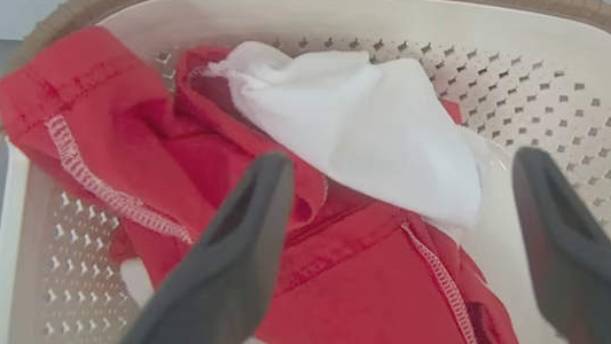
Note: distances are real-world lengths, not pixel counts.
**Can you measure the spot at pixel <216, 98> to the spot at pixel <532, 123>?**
19.6 cm

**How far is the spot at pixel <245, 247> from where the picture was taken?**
8.6 cm

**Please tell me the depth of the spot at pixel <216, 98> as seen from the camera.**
25.6 cm

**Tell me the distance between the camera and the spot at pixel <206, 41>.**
25.7 cm

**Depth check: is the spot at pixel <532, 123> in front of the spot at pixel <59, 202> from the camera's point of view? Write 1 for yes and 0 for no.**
0

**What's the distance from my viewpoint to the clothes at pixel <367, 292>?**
26.4 cm

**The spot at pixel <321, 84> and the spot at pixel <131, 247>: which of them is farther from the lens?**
The spot at pixel <131, 247>

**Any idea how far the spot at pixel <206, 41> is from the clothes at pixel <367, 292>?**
13.7 cm

